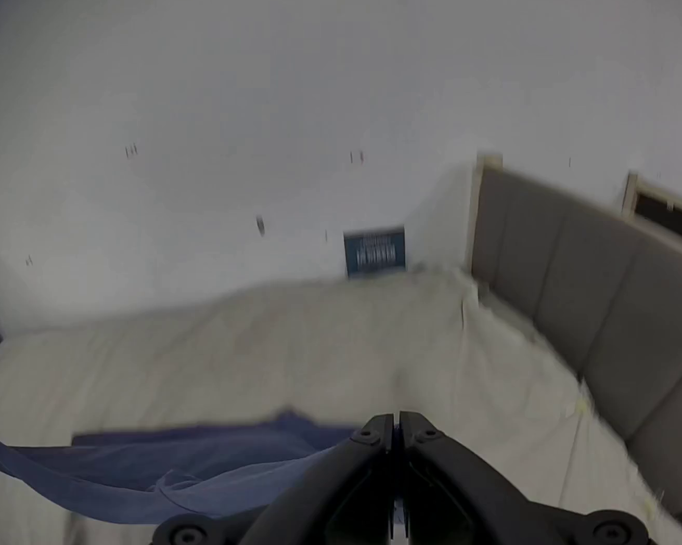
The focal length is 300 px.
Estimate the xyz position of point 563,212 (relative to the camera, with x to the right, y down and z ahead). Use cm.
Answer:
(33.8, -10.0, 36.3)

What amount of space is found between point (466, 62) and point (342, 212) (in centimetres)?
52.0

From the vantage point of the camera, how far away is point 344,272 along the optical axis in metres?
0.85

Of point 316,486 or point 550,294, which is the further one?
point 550,294

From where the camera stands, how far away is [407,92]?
0.63m

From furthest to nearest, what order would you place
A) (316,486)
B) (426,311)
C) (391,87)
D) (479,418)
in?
(391,87)
(426,311)
(479,418)
(316,486)

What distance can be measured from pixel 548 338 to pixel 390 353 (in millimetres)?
285

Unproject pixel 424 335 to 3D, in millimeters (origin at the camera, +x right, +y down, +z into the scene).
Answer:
(152, 116, 519)

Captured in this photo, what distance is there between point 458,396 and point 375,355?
16.2 centimetres

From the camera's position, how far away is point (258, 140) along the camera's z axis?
660 mm

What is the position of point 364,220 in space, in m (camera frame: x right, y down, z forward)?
(0.062, -0.139, 0.786)

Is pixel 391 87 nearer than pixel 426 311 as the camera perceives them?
No

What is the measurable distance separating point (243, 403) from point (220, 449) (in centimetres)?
9.0

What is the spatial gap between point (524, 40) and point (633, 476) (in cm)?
100.5

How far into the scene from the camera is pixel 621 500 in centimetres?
16.2

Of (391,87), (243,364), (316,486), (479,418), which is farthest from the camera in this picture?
(391,87)

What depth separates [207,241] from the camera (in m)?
0.76

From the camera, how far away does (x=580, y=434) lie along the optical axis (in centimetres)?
26.2

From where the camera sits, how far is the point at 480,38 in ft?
1.82

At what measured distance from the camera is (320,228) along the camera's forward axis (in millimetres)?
785

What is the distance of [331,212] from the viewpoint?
2.520 ft

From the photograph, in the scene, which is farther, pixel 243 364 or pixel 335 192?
pixel 335 192

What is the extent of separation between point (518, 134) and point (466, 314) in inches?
22.75
